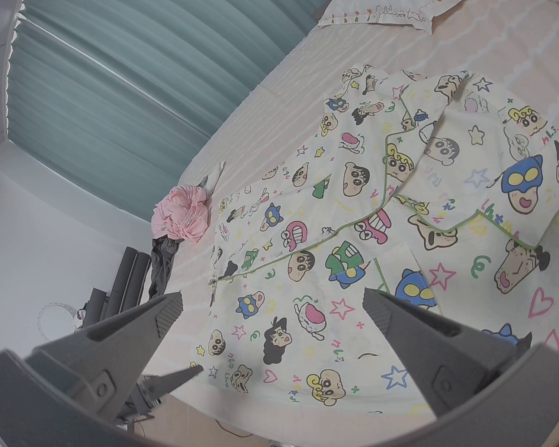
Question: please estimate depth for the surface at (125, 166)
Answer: 63.9 in

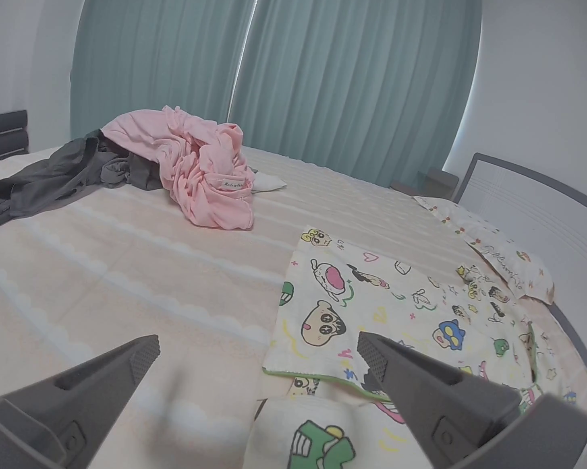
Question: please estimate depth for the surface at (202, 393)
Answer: 4.2 in

